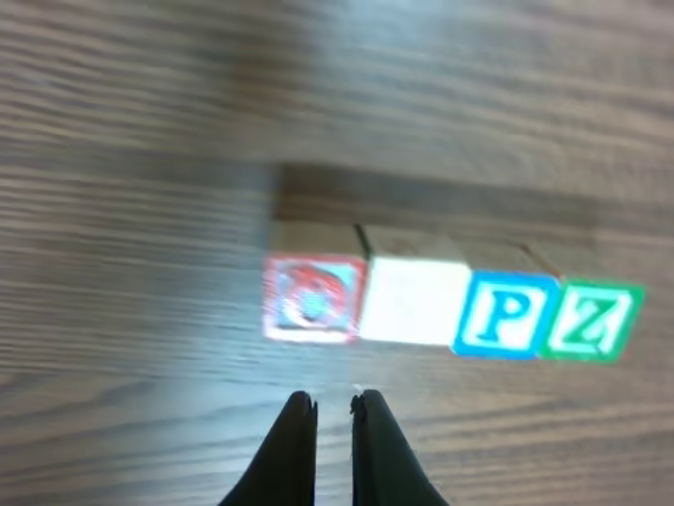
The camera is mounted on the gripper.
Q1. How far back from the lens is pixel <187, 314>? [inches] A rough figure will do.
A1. 7 inches

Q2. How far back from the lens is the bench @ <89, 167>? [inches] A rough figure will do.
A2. 6 inches

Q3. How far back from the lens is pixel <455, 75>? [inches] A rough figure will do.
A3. 6 inches

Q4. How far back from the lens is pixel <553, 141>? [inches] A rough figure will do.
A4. 6 inches

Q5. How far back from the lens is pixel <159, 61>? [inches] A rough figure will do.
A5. 5 inches

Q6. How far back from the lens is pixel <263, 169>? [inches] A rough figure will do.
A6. 6 inches

